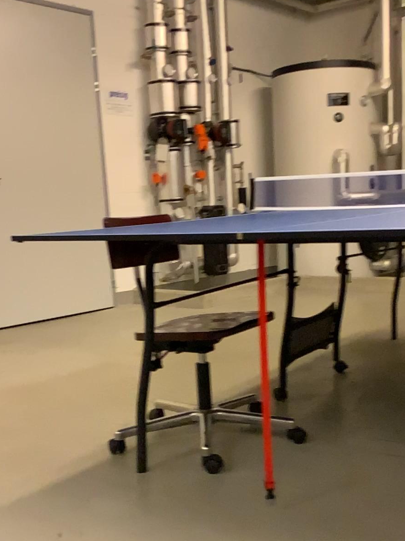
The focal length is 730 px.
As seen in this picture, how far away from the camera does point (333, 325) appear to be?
315cm

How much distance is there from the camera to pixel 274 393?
116 inches

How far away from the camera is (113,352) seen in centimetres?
401

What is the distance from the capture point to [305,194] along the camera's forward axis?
10.8ft

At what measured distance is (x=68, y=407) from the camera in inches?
119

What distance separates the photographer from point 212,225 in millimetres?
1763

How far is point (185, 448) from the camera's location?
95.8 inches

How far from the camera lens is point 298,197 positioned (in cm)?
326

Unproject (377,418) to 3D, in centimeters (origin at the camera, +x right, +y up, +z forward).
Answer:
(65, -55, 266)

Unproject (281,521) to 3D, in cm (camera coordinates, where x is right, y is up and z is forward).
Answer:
(20, -65, 185)

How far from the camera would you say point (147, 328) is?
247 centimetres

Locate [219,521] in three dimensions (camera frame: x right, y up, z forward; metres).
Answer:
(0.04, -0.66, 1.87)
